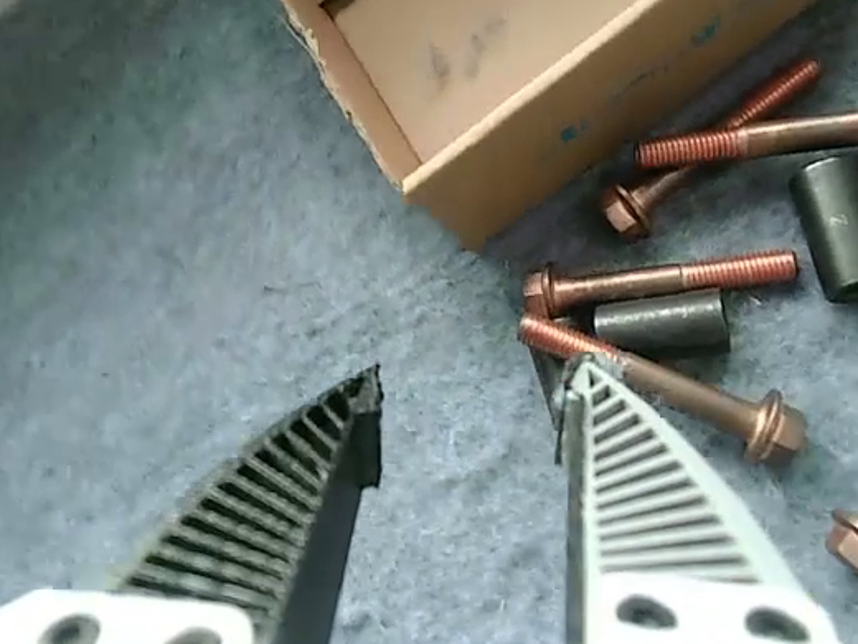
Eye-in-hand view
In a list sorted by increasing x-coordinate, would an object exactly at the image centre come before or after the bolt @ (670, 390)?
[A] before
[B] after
[A] before
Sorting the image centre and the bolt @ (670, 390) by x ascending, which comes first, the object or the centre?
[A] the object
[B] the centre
[B] the centre
